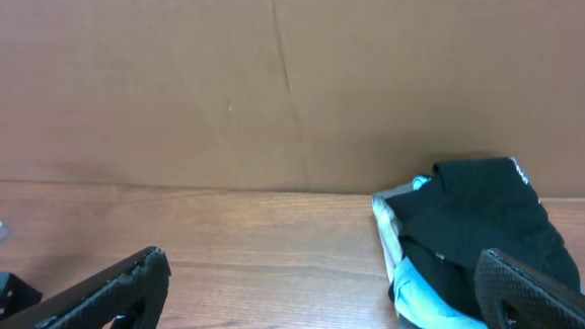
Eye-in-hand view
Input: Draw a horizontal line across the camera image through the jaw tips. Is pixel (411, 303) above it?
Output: no
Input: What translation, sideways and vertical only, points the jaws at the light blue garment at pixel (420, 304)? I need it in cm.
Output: right 12.4 cm, then down 28.6 cm
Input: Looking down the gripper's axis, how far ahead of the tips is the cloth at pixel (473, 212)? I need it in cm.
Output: ~27.8 cm
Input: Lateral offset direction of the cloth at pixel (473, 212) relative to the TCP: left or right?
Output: right
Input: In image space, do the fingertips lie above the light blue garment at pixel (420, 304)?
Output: yes
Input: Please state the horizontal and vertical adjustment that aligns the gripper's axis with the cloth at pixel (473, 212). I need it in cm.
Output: right 19.5 cm, then down 18.3 cm
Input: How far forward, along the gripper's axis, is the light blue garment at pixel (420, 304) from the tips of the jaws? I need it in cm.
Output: ~22.4 cm
